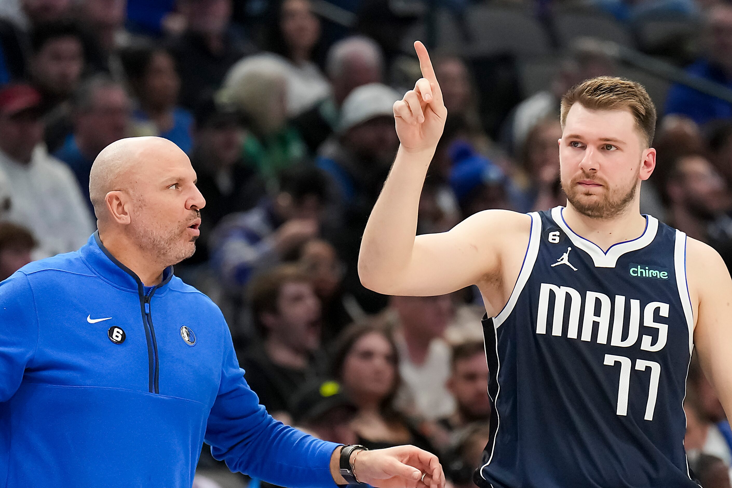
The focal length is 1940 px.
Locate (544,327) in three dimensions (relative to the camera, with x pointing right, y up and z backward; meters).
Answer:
(0.54, -0.25, -5.88)

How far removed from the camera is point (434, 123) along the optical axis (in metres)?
5.51

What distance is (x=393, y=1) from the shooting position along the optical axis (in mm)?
21016

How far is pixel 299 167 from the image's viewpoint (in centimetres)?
1366

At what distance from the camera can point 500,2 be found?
22453 millimetres

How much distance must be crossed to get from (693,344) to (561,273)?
19.6 inches

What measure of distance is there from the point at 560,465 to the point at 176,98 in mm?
10412

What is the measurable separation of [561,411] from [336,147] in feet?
31.6

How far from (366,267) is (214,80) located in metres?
11.0

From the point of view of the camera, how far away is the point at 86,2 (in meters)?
14.8

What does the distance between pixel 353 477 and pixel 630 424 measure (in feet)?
3.45

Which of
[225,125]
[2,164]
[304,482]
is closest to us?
[304,482]

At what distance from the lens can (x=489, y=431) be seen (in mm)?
6172

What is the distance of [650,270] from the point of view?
19.8 feet

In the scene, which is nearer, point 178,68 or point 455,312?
point 455,312

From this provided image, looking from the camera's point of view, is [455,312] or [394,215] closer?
[394,215]

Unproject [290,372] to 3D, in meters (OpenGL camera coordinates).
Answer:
(-0.44, -0.75, -11.33)

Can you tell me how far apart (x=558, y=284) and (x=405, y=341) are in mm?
6442

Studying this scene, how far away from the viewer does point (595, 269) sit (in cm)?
602

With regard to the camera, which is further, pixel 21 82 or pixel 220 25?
pixel 220 25

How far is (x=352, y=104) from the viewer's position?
1539 centimetres

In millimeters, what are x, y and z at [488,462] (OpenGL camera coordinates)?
(377, -672, -5973)

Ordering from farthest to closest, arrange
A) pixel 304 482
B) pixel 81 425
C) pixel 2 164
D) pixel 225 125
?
pixel 225 125
pixel 2 164
pixel 304 482
pixel 81 425
